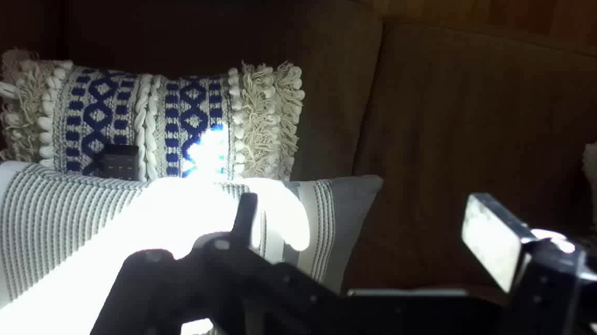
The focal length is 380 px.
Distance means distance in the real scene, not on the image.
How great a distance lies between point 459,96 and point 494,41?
11.4 centimetres

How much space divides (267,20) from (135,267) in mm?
608

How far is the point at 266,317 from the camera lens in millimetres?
95

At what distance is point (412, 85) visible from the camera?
0.733 meters

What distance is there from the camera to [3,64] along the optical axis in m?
0.553

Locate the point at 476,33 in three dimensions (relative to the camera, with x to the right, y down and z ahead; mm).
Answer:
(332, -252, 726)

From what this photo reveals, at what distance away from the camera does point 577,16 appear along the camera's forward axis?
845 mm

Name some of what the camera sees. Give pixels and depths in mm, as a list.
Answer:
- blue-and-white pillow (148,116): 552 mm

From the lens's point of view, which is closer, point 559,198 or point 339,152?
point 339,152

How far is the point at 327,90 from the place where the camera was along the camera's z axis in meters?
0.698

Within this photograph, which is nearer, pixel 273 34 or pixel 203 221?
pixel 203 221

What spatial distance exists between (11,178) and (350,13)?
56.8 cm

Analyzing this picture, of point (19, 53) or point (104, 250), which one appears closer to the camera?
point (104, 250)

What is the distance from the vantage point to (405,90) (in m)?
0.735

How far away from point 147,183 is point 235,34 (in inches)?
11.79

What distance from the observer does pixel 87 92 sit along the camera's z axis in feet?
1.815

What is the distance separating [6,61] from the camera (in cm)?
54.8

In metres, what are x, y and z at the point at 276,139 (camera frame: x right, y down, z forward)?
(-0.035, -0.043, 0.599)
